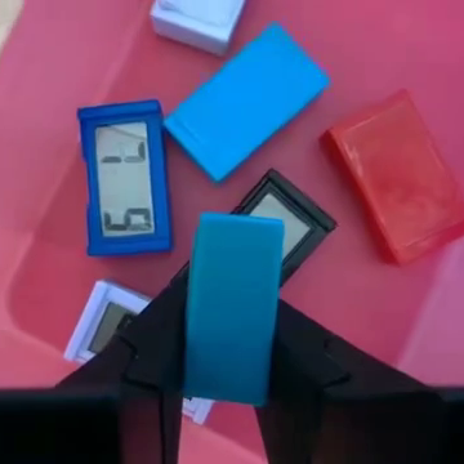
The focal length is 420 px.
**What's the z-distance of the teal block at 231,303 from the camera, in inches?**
3.0 in

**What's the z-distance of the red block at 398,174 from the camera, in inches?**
6.4 in

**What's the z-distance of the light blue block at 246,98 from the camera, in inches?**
6.6 in

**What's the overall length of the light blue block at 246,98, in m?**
0.062 m

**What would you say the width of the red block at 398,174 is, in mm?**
35 mm

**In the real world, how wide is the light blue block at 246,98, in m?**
0.034 m

